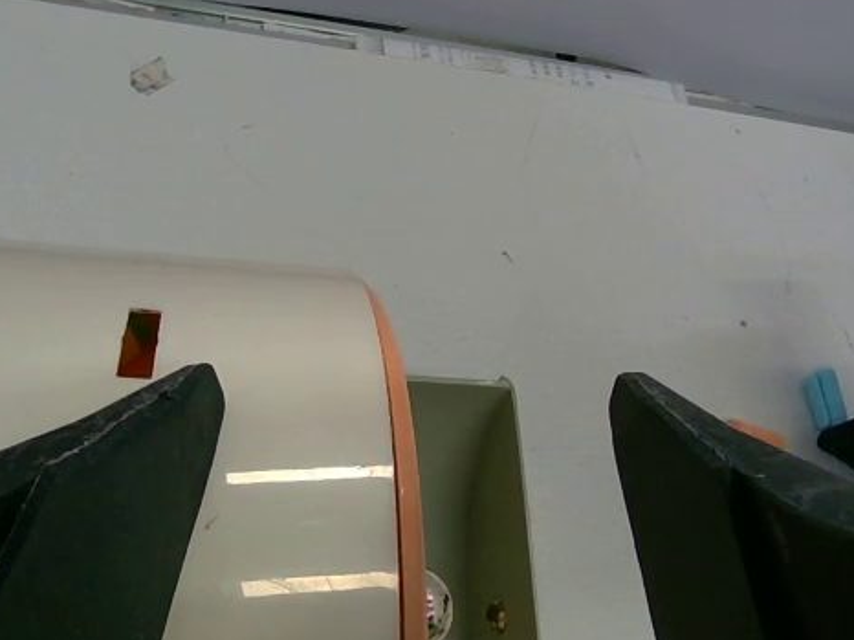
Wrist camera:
> Identify whether the cream drum at (295, 529) is left or right of the gripper in the image.
left
> Estimate the distance from the camera to the cream drum at (295, 529). (Unit: inches)
around 6 inches
